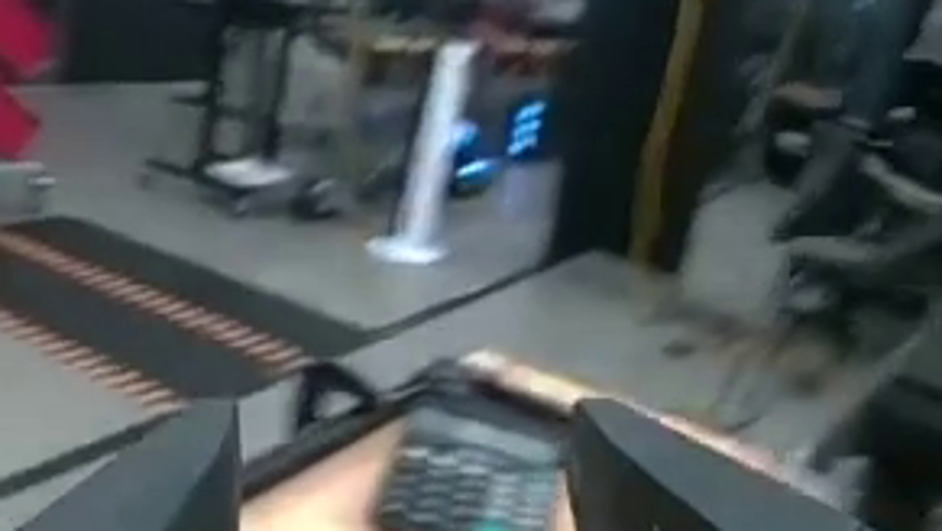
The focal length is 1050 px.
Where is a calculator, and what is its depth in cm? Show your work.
Pixel: (471, 487)
Edge pixels: (391, 460), (552, 511)
Size in the image = √((552 - 391)² + (511 - 460)²) = 169 px
True size ≈ 11.4 cm
Depth = focal length · true size / size in the image = 1050 · 11.4 / 169 = 70.8 cm
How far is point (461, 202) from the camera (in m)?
5.75
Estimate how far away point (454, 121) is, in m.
4.92
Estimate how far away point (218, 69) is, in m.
5.29
